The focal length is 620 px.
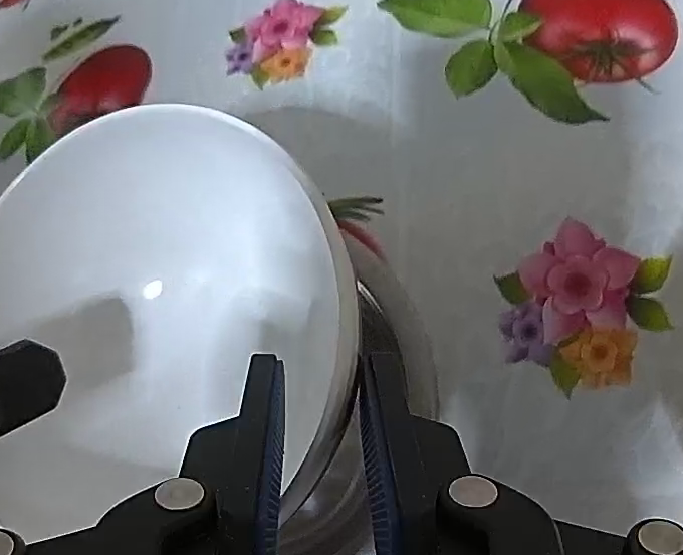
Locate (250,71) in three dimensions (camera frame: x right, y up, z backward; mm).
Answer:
(-41, 92, -266)

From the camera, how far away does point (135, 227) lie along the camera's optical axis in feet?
0.543

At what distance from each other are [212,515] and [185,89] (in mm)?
236

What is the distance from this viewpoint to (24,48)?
337mm

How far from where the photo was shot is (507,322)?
0.636 feet

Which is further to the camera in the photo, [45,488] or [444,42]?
[444,42]

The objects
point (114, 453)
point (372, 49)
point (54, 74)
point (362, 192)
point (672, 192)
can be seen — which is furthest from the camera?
point (54, 74)

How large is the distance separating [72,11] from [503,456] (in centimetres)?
34.4

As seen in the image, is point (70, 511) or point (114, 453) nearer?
point (70, 511)

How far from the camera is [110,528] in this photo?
0.073m

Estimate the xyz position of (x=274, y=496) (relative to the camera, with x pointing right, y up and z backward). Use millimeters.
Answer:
(-10, -34, -90)

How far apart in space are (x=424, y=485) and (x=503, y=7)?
217mm

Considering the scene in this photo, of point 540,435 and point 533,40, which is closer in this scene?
point 540,435

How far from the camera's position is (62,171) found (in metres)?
0.151

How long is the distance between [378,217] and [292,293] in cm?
6.9

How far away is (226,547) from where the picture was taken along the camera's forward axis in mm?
75

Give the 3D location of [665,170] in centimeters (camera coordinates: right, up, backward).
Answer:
(11.4, 3.5, -19.4)

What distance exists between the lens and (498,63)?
0.753 ft

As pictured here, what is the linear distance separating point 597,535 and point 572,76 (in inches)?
7.43

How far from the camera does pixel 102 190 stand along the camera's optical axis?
0.518 ft

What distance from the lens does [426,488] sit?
0.282 feet

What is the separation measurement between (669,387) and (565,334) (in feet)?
0.125

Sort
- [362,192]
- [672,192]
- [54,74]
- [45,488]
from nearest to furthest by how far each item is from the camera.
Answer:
[45,488]
[672,192]
[362,192]
[54,74]
